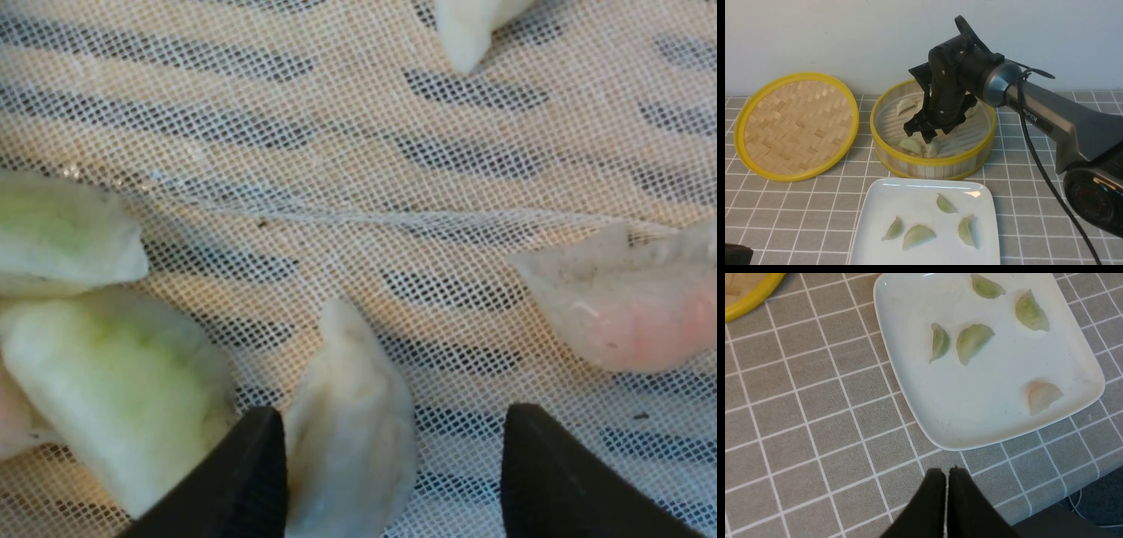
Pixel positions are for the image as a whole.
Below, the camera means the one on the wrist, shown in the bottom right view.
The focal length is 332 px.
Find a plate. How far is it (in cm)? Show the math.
Pixel: (910, 365)
Endpoints: (895, 374), (1071, 311)
Apparent span = √((1071 - 895)² + (374 - 311)²) = 187 px
True span ≈ 23.5 cm
Distance = focal length × true span / apparent span = 332 × 23.5 / 187 = 41.7 cm
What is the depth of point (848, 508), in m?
0.34
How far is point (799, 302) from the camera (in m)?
0.40
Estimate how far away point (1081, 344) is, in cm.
41.1
